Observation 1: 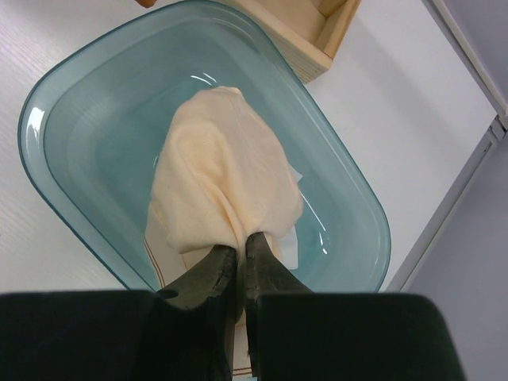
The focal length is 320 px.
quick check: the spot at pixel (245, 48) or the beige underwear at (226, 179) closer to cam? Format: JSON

{"result": "beige underwear at (226, 179)"}

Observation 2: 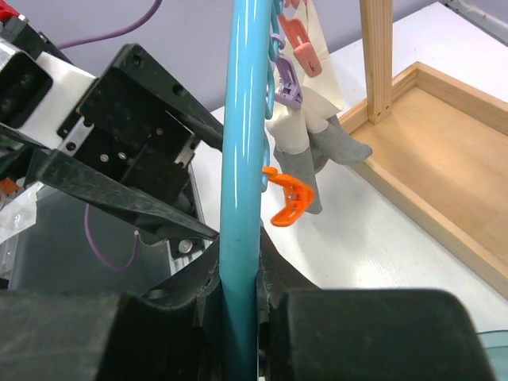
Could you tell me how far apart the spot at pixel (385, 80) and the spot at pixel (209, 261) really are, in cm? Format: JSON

{"result_cm": 55.5}

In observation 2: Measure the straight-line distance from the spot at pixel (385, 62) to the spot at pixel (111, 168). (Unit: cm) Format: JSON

{"result_cm": 47.9}

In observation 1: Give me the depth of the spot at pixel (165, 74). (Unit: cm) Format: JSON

{"result_cm": 33.7}

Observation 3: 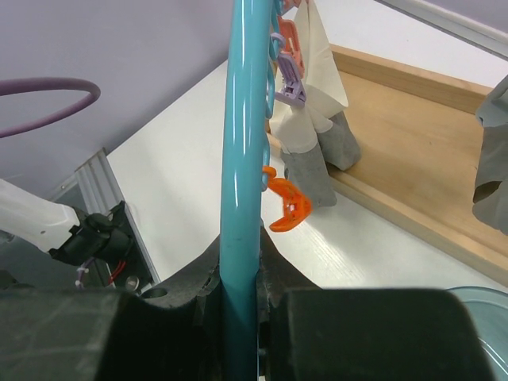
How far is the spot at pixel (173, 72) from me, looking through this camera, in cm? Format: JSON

{"result_cm": 73.6}

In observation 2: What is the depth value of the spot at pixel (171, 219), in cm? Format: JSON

{"result_cm": 20.8}

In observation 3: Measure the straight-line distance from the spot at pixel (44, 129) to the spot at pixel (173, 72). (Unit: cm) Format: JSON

{"result_cm": 30.8}

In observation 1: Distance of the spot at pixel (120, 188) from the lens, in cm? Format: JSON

{"result_cm": 33.2}

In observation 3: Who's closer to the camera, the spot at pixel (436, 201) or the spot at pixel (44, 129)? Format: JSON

{"result": "spot at pixel (436, 201)"}

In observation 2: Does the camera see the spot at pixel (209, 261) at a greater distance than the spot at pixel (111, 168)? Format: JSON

{"result": false}

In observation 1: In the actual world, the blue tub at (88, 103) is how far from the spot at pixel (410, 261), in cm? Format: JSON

{"result_cm": 48.2}

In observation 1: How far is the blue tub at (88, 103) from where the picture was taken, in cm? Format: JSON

{"result_cm": 28.3}

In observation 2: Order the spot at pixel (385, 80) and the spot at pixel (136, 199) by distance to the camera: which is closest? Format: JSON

{"result": "spot at pixel (136, 199)"}

